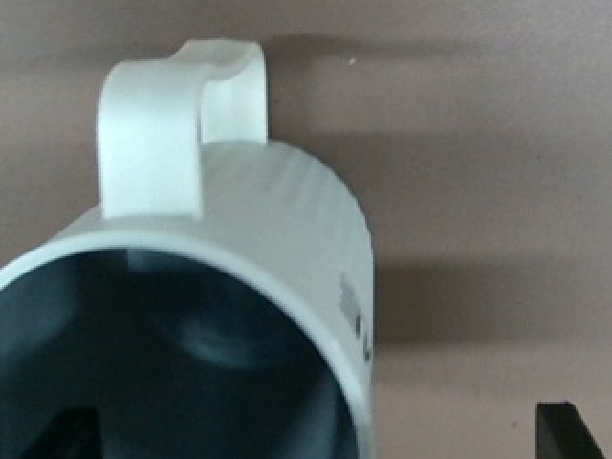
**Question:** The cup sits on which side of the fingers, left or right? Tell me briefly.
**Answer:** The cup? left.

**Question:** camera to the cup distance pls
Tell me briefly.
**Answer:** 22.1 cm from the camera.

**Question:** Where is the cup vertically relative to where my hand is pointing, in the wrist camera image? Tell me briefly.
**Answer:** 0.5 cm up in the tool frame.

